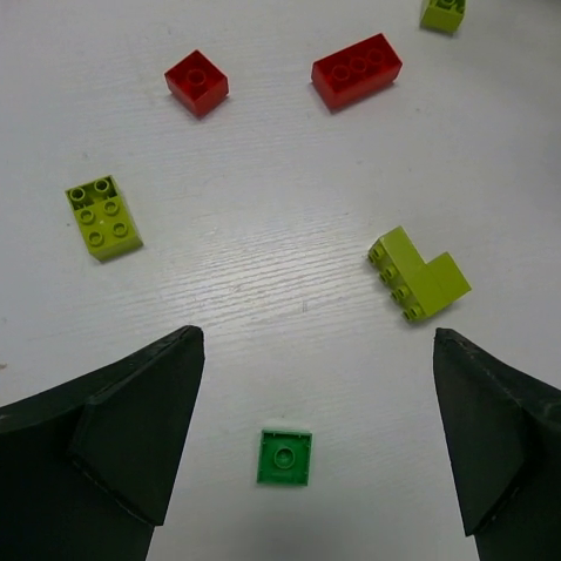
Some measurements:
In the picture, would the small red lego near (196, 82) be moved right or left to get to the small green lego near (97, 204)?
Left.
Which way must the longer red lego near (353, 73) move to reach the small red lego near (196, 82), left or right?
Left.
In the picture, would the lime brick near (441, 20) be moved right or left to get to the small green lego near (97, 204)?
Left.
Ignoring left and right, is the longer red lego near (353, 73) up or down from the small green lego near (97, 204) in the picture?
Up.
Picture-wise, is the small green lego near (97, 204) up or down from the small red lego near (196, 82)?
Down.
